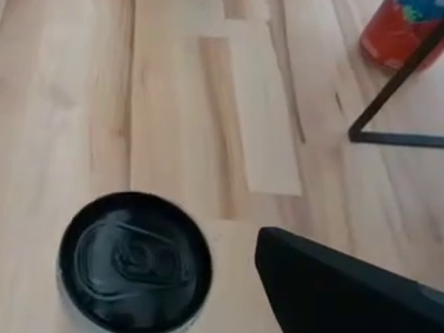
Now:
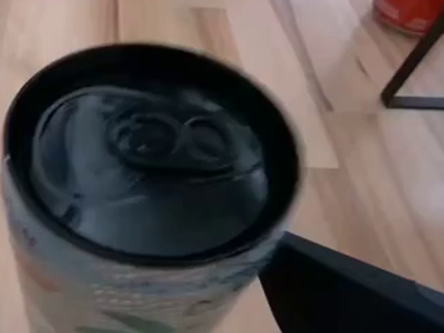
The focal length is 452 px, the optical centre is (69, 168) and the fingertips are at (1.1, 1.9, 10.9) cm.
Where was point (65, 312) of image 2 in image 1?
out of view
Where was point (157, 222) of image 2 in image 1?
[133, 309]
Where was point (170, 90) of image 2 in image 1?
[152, 227]
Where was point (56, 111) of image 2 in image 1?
[88, 232]
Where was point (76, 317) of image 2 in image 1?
out of view
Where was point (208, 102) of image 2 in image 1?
[171, 237]
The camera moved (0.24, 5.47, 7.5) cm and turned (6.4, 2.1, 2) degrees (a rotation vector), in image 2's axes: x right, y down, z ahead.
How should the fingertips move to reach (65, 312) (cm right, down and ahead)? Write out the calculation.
Same point in image 1: out of view, so can't triangulate
Depth ≈ 9.1 cm
Right of the camera = (x - centre x) * depth / focal length = (65 - 69) * 9.1 / 452 = -0.1 cm
Down from the camera = (y - centre y) * depth / focal length = (312 - 168) * 9.1 / 452 = 2.9 cm
Offset = (right, down, depth) - fingertips = (-0.1, 2.9, 9.1) - (1.1, 1.9, 10.9) = (-1.2, 1.0, -1.8) cm
Would the fingertips close on that exact spot? yes
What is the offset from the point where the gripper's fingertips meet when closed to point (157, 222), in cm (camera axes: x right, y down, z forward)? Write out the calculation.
Same point in image 1: (133, 309)
Lens distortion: small
Corrected for the turn = (133, 309) rotated by (-6.4, -2.1, -2) degrees = (124, 364)
Shift in y = 364 - 222 = 142 px
Pixels from centre = 364 - 168 = 196 px
Depth = (focal length * move down - pixels from centre * move ahead) / shift = (452 * 5.47 - 196 * 7.5) / 142 = (2472.44 - 1470) / 142 = 1002.44 / 142 = 7.1 cm
Right of the camera = (x - centre x) * depth / focal length = (157 - 69) * 7.1 / 452 = 1.4 cm
Down from the camera = (y - centre y) * depth / focal length = (222 - 168) * 7.1 / 452 = 0.8 cm
Offset = (right, down, depth) - fingertips = (1.4, 0.8, 7.1) - (1.1, 1.9, 10.9) = (0.3, -1.1, -3.8) cm
Would the fingertips close on that exact spot? no
